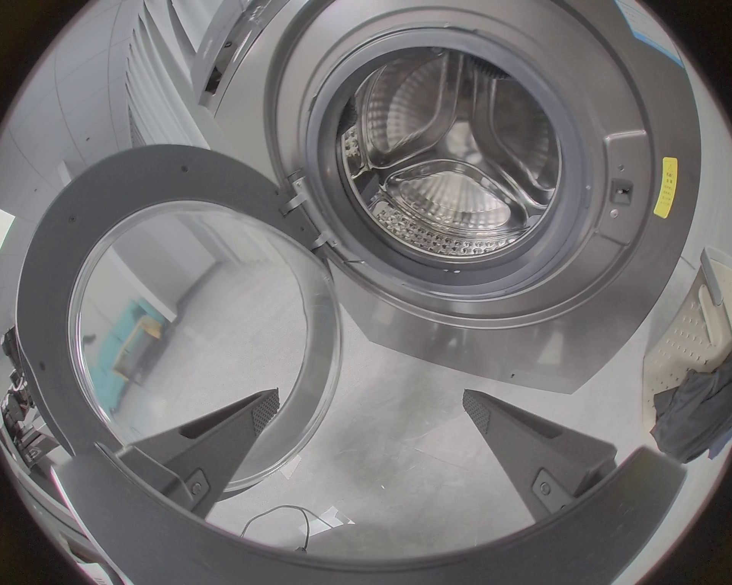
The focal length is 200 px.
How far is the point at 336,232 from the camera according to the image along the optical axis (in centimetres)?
30.6

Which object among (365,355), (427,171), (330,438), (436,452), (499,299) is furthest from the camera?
(365,355)

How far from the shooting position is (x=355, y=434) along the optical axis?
469 millimetres

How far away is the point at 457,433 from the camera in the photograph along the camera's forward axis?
37.4cm

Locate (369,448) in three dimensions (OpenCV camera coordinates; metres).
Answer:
(0.008, 0.399, 0.428)

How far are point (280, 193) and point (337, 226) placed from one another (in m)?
0.102

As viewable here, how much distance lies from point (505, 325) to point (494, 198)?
0.298 metres

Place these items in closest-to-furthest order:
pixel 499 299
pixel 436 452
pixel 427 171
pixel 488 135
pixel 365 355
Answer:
pixel 499 299, pixel 488 135, pixel 436 452, pixel 427 171, pixel 365 355

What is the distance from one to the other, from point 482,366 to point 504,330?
0.157 m

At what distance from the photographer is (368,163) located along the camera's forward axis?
1.540 ft

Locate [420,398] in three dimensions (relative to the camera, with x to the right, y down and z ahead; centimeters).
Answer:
(14.1, 27.6, 47.4)

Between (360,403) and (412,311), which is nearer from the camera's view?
(412,311)

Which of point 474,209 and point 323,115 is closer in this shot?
point 323,115

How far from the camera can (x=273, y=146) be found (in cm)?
22.8

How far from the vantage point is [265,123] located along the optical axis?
0.651 feet

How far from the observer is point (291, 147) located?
22.4 centimetres

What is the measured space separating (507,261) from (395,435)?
461 millimetres

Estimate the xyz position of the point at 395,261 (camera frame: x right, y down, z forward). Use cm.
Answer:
(4.8, -5.2, 33.0)

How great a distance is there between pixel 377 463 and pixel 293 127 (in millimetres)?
668

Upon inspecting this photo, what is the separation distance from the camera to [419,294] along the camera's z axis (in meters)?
0.307

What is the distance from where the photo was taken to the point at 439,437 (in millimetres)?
386

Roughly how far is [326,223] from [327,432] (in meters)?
0.555

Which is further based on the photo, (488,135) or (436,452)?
(436,452)
